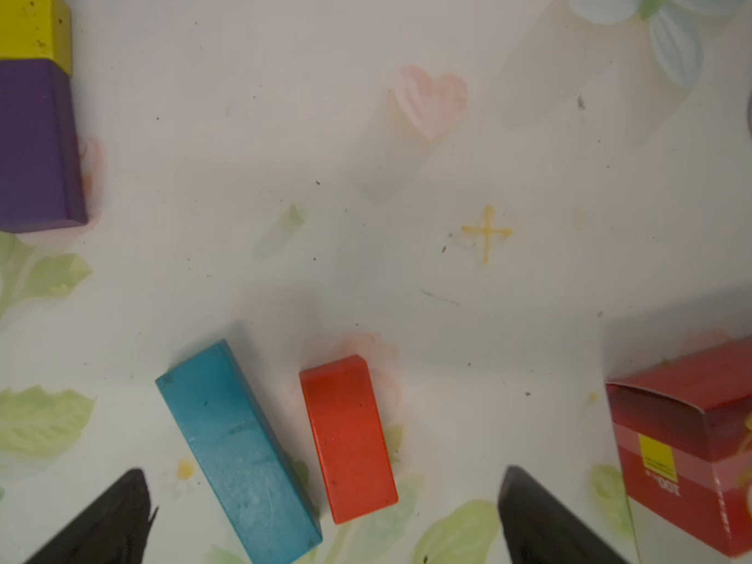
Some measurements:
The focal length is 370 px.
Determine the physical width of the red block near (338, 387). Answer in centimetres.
Just about 3 cm.

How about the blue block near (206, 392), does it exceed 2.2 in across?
no

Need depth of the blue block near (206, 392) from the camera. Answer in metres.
0.15 m or so.

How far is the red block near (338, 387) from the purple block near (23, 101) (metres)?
I get 0.16 m.

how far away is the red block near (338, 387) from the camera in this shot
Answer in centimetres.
Maybe 16 cm.

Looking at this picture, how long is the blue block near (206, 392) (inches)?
Approximately 4 in.

